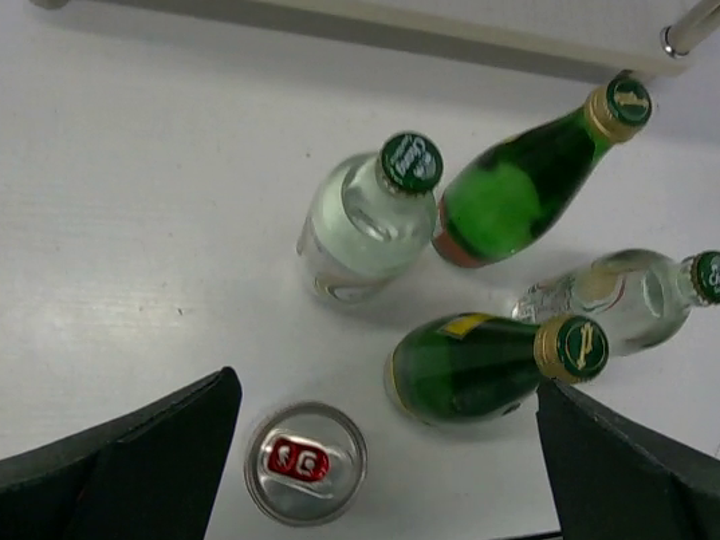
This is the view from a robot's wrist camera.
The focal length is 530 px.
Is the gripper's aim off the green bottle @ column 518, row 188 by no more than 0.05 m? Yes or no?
No.
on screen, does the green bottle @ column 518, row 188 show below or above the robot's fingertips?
Above.
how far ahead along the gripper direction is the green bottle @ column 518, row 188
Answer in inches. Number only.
6.5
